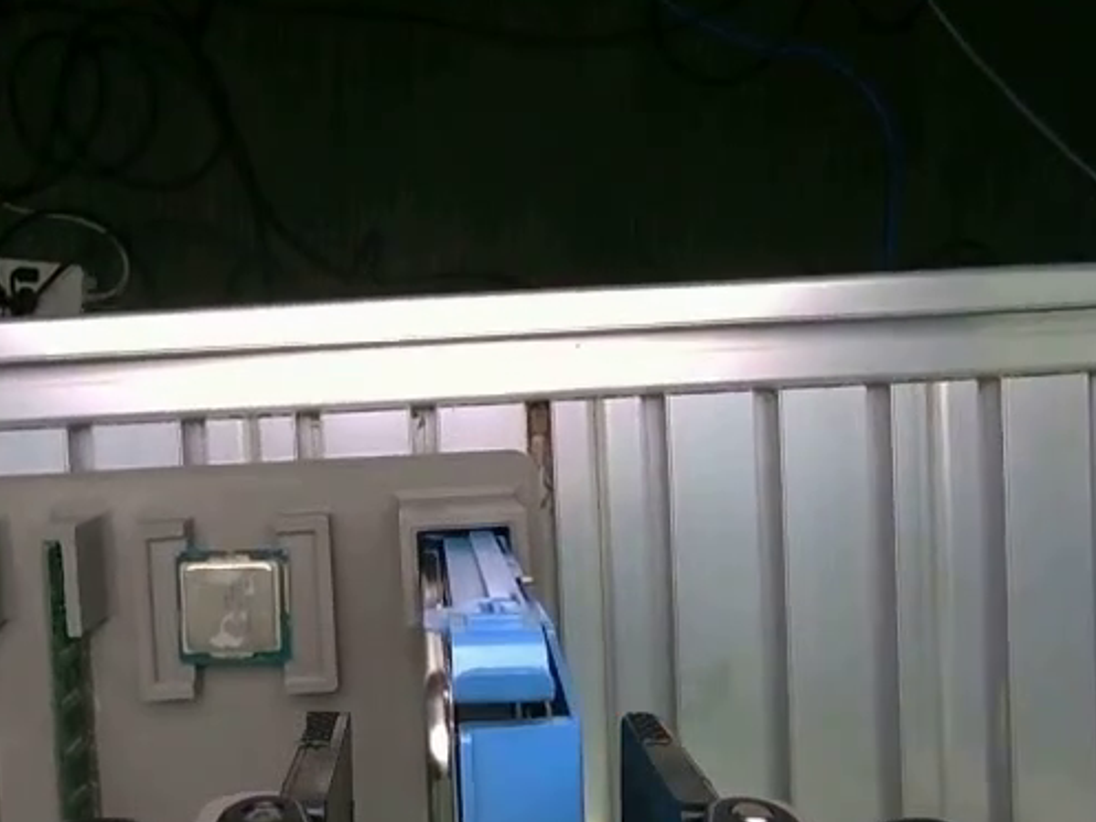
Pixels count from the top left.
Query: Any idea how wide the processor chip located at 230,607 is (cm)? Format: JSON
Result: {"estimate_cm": 3.4}
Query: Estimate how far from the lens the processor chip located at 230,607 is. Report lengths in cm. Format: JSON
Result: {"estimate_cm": 28.3}
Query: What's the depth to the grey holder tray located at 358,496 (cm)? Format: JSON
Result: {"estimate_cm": 29.5}
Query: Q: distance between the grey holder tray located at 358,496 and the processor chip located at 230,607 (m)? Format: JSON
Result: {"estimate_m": 0.055}
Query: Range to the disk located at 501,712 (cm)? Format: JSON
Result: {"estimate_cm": 14.7}
